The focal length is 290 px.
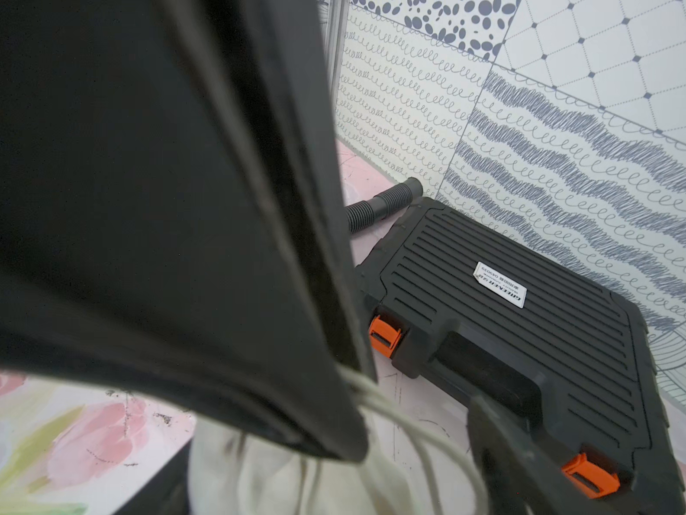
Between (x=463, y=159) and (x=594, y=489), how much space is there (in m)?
0.480

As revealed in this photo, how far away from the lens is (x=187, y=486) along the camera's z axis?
68 millimetres

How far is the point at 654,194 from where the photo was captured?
0.367 meters

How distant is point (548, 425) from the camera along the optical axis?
0.907ft

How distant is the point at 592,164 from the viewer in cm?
40.7

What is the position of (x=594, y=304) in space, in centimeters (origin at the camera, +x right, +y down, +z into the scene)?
(35.3, 6.1, 39.5)

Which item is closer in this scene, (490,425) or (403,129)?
(490,425)

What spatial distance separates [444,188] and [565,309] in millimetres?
319

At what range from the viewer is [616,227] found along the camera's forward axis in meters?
0.409

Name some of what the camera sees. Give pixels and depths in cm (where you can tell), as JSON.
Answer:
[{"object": "bag", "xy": [283, 484]}, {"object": "black ribbed case", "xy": [526, 313], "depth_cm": 36.0}, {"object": "dark corrugated hose", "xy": [381, 208], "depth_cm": 53.1}]

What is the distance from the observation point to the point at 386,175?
0.712 metres

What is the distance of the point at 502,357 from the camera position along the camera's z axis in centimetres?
31.8

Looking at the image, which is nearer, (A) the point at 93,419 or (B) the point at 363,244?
(A) the point at 93,419

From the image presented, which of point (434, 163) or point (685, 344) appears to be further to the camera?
point (434, 163)

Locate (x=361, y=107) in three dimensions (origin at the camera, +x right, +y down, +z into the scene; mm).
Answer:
(47, -351, 719)

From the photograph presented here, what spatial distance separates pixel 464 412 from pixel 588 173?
36.8cm

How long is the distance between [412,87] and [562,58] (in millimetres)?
267

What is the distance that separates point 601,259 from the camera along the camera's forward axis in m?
0.435
